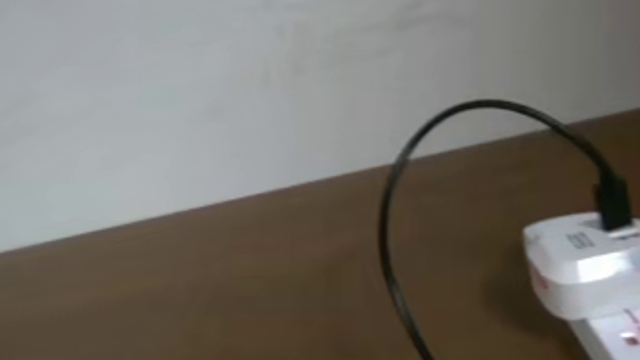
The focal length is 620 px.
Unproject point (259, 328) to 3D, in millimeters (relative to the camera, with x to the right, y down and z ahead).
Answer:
(-43, 105, 436)

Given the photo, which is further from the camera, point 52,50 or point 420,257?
point 52,50

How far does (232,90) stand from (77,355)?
11.13 inches

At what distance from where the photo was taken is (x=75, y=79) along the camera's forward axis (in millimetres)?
582

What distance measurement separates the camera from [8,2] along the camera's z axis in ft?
1.803

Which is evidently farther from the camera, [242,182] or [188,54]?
[242,182]

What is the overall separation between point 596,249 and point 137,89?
42.2 cm

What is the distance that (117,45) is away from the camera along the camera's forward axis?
57.2 cm

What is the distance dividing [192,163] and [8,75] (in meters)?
0.201

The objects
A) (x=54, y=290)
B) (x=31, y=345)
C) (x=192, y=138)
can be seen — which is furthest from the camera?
(x=192, y=138)

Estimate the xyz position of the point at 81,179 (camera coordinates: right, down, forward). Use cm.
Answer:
(-24.9, -0.1, 62.2)

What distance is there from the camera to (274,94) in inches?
23.72

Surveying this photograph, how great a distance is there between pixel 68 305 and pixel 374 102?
341mm

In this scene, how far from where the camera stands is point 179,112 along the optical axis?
602 millimetres

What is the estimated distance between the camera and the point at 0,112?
588 millimetres

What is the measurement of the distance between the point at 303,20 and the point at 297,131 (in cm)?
10.7

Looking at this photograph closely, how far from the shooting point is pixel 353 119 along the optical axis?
2.026 feet

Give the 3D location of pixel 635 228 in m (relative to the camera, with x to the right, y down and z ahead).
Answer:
(0.164, 0.026, 0.355)

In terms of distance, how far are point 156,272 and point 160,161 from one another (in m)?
0.132

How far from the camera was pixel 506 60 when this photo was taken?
0.605 m

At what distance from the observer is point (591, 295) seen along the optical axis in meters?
0.343

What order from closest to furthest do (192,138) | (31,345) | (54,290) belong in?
1. (31,345)
2. (54,290)
3. (192,138)

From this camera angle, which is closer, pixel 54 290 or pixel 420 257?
pixel 420 257
